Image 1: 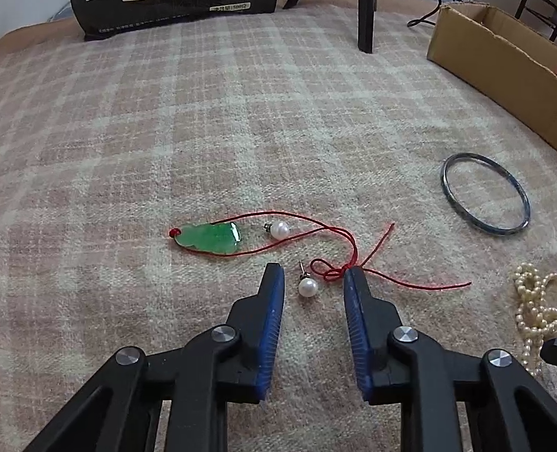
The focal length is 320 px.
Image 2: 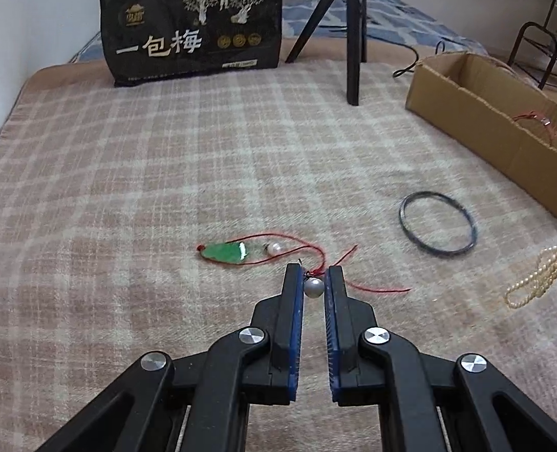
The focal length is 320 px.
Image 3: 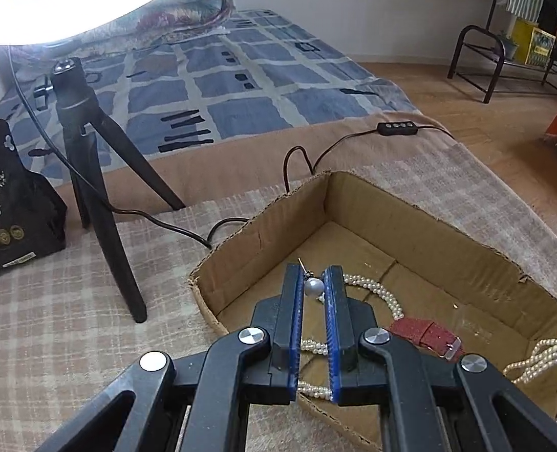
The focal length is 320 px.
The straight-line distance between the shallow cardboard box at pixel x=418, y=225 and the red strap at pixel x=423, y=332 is 10 centimetres.
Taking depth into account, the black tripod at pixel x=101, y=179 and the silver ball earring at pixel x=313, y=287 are 17 centimetres apart.
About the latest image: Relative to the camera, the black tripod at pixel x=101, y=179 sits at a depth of 20 centimetres.
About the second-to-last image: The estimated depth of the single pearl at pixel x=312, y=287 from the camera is 12 centimetres.
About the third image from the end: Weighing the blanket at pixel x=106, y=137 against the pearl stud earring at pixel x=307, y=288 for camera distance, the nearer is the pearl stud earring.
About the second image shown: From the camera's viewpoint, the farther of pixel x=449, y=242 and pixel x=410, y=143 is pixel x=410, y=143.
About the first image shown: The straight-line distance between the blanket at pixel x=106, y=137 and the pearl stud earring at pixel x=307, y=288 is 16 centimetres.
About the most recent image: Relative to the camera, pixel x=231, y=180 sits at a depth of 35 centimetres.
